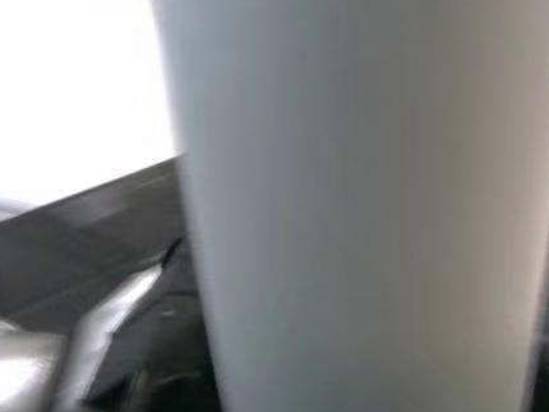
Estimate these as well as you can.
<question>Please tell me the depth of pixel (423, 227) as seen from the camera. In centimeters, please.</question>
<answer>5.3 centimetres</answer>
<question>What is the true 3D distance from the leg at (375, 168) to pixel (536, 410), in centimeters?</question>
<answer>3.7 centimetres</answer>
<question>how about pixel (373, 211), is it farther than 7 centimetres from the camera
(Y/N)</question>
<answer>N</answer>
